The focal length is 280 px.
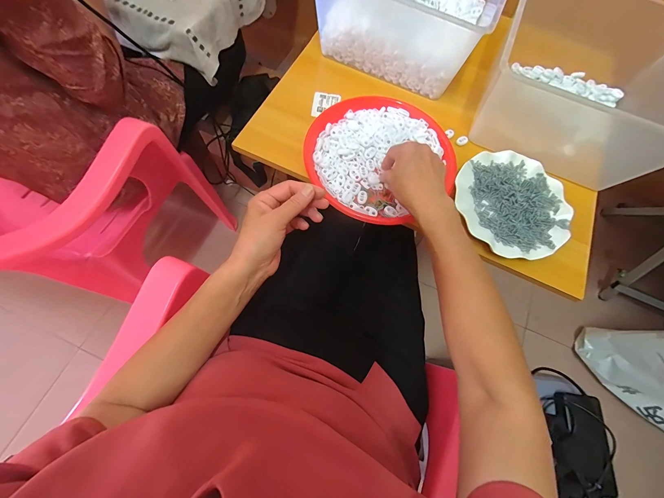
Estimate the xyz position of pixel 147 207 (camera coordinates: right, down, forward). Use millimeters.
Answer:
(-396, -90, 605)

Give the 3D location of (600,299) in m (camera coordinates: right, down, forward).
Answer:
(0.859, 0.161, 0.901)

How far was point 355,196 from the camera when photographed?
43.9 cm

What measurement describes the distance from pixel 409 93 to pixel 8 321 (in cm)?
149.1

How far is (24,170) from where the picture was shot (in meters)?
0.44

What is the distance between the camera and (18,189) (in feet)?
2.06

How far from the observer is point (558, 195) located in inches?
17.60

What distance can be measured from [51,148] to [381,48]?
545 millimetres

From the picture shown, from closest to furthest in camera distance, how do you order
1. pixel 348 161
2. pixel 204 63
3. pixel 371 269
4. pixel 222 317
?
pixel 222 317 → pixel 348 161 → pixel 371 269 → pixel 204 63

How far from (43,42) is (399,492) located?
0.63 metres

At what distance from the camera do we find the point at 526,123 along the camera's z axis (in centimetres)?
50.6

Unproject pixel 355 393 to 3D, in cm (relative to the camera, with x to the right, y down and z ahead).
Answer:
(2.7, 16.4, 32.0)

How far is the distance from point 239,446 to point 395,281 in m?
0.34

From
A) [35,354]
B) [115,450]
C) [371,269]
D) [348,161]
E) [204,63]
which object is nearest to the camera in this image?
[115,450]

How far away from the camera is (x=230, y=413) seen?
0.821ft

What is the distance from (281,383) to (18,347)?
1.38 m

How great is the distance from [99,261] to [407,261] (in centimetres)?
64.4

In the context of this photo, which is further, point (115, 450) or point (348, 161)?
point (348, 161)

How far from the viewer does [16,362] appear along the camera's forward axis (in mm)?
1068

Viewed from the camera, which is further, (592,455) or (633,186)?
(633,186)

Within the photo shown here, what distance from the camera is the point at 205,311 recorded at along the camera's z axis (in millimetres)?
311

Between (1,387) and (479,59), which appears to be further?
(1,387)

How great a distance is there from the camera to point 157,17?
537mm
